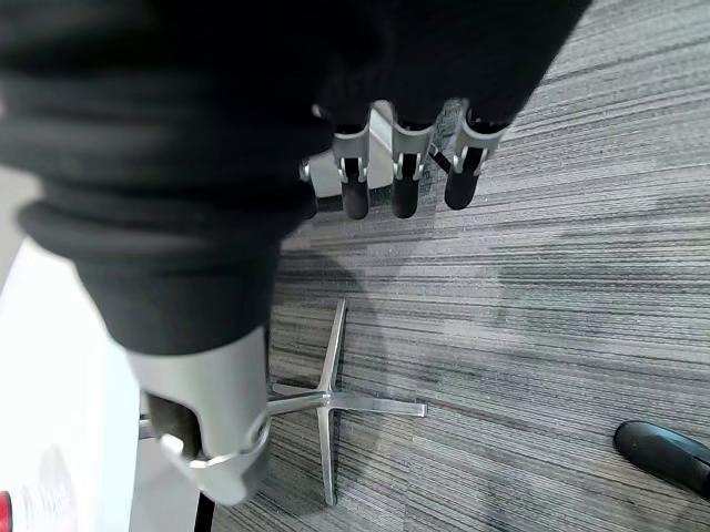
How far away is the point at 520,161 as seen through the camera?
0.64 m

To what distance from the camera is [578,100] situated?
1.958ft

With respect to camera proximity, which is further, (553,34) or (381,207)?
(381,207)

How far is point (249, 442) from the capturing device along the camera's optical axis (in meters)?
0.07

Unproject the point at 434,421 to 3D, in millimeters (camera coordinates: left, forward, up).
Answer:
(-179, 656, -259)

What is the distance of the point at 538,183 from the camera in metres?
0.61

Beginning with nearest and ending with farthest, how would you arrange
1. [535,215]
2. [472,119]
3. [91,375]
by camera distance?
[472,119], [91,375], [535,215]

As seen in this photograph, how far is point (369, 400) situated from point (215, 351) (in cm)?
72.4

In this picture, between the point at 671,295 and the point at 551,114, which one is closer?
the point at 671,295

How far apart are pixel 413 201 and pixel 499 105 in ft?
0.32

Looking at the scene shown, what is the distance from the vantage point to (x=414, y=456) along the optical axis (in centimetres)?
66.9

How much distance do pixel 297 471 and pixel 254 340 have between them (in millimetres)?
884

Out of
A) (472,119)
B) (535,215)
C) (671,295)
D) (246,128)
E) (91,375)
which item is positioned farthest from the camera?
(535,215)

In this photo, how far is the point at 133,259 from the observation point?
50 millimetres

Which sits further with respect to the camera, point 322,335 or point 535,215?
point 322,335

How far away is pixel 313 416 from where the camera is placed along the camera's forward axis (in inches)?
32.48

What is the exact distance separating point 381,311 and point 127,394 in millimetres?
564

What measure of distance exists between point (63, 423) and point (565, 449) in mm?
630

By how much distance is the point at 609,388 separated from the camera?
20.38 inches

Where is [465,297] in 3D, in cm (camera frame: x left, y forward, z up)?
(-23.7, 65.6, -2.7)

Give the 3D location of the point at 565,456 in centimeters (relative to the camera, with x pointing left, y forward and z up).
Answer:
(-34.5, 53.6, -26.4)

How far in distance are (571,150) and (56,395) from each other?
748 millimetres

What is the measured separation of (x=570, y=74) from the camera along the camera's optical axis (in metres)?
0.61
